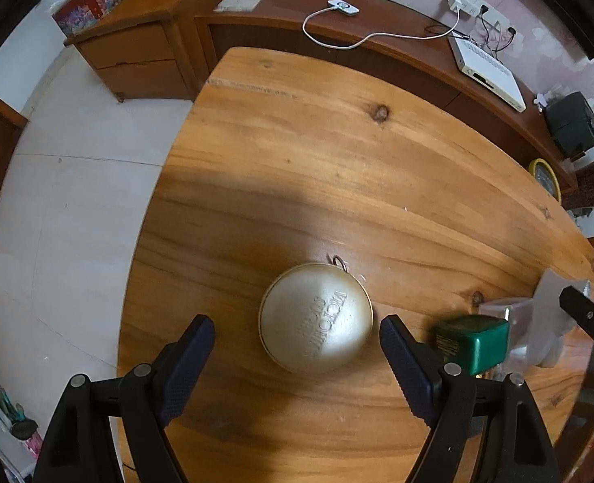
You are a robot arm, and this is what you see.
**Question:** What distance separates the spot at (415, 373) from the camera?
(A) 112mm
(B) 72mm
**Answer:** B

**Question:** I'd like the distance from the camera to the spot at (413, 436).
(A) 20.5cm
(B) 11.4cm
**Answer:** B

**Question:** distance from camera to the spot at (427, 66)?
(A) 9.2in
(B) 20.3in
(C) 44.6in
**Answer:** B

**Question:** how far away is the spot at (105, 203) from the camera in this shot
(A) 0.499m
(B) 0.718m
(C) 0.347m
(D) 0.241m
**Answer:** B

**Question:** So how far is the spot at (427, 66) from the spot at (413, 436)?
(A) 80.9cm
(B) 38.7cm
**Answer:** A

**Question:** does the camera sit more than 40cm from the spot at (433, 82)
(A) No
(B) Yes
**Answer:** B

